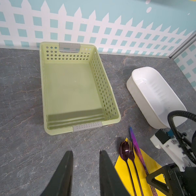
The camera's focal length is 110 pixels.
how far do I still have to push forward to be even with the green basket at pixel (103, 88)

Still 298 millimetres.

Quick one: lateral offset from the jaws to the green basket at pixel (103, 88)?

69 millimetres right or so.

